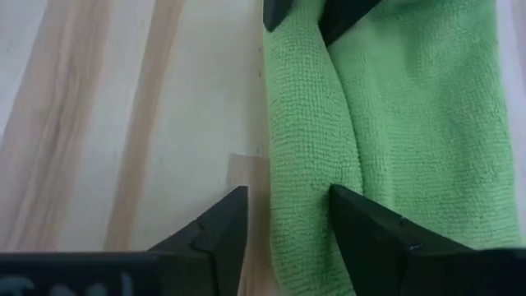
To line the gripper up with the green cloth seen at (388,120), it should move 0.051 meters to the right and 0.022 meters up.
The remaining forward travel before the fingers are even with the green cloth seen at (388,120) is 0.034 meters.
